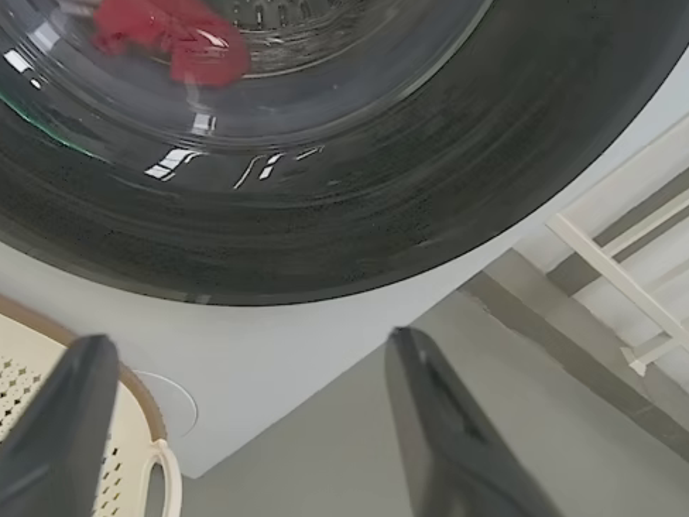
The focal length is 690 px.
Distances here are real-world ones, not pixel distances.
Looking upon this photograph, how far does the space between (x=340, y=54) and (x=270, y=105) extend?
0.06 m

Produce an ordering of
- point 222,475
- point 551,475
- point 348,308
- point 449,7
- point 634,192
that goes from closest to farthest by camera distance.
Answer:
point 449,7
point 348,308
point 222,475
point 551,475
point 634,192

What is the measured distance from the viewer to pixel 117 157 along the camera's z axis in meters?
0.41

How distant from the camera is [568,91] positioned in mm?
379

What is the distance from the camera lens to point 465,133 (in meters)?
0.40

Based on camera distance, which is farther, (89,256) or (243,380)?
(243,380)

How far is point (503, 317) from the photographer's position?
167.3cm

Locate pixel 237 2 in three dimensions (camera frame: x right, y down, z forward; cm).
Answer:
(-7.0, -16.7, 45.2)

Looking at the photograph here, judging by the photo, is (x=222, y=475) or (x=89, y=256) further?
(x=222, y=475)

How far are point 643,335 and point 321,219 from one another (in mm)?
1839

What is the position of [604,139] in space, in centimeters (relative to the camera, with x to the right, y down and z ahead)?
(14.0, -6.4, 38.9)

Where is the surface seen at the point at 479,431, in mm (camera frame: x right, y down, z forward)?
(16, 21, 84)

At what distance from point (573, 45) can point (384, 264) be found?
0.527 feet

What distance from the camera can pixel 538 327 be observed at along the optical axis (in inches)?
67.01

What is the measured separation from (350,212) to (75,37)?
0.681 feet

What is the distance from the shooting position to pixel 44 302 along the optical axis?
50.2cm

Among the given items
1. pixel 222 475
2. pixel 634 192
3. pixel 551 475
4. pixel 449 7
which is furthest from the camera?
pixel 634 192

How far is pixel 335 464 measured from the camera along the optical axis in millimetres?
886

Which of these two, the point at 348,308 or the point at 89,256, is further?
the point at 348,308

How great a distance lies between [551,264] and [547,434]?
2.174ft

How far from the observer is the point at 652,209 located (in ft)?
5.97

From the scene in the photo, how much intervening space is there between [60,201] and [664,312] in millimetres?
1832

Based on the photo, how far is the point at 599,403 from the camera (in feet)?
5.90
